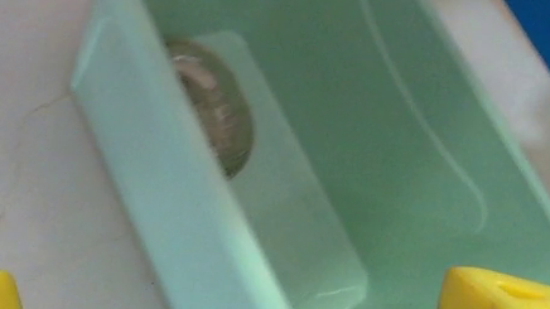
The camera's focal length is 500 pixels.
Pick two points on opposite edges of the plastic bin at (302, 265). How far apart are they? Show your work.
Physical size ~ 27.9 cm
Edges: (133, 222), (462, 65)
Size in pixels = sqrt((462 - 133)**2 + (222 - 65)**2) = 365 px
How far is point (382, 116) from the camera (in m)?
0.436
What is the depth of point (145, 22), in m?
0.256
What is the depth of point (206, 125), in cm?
46.9
